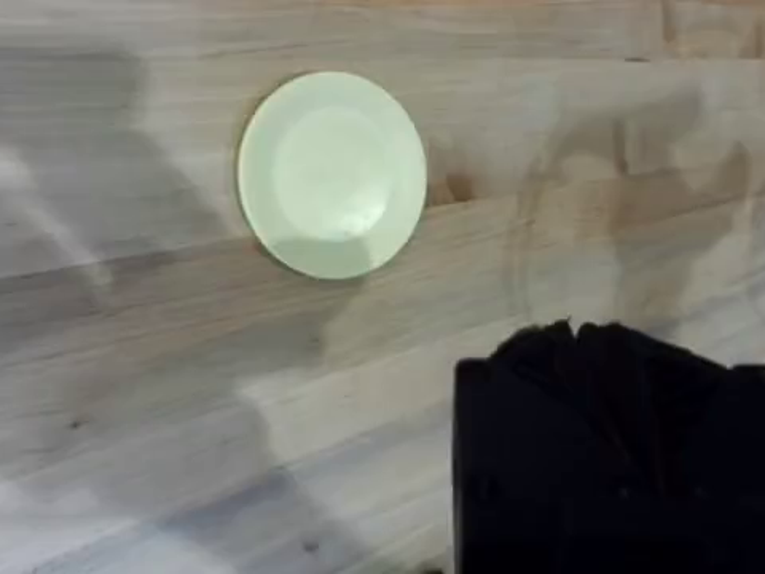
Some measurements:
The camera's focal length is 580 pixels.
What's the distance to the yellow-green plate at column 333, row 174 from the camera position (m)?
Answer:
0.329 meters.
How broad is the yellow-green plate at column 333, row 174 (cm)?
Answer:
11.3 centimeters.
